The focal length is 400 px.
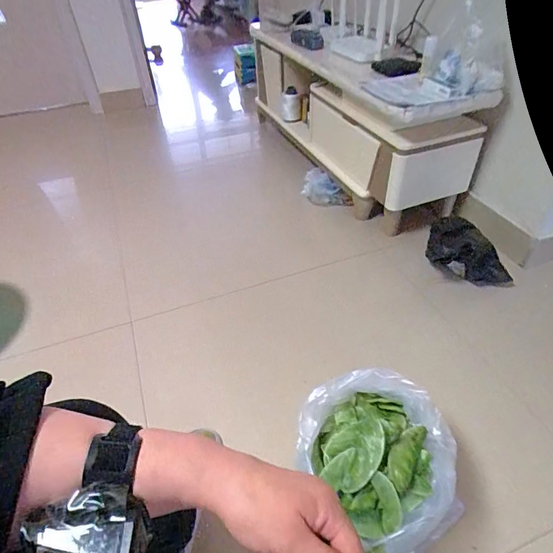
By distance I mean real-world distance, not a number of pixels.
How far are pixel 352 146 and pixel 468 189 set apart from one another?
1.293ft

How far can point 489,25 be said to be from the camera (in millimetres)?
913

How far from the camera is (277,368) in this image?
51.32 inches

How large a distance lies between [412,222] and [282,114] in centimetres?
70.9

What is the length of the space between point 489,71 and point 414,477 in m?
0.965

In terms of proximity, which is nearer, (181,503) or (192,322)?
(181,503)

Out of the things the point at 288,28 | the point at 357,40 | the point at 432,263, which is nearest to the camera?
the point at 432,263

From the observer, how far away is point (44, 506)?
28.3cm

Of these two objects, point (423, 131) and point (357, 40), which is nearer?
point (423, 131)

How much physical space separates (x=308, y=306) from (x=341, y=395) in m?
0.567

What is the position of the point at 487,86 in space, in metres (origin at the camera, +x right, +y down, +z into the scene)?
(0.548, -0.493, 1.032)

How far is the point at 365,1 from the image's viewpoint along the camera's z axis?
50.40 inches

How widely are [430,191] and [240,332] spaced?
2.420ft

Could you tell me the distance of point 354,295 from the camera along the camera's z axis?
4.148 ft

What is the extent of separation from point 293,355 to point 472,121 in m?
0.870

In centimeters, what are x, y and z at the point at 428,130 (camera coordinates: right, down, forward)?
(41.2, -39.6, 108.1)

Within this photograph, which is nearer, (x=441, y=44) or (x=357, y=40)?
(x=441, y=44)

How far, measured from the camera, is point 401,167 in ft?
3.796

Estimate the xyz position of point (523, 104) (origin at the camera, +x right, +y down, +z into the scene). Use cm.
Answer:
(68.6, -47.9, 110.7)

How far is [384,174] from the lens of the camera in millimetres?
1207

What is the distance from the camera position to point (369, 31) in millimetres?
1298

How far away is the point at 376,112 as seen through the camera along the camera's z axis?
3.671ft

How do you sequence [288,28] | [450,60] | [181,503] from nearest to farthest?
[181,503]
[450,60]
[288,28]
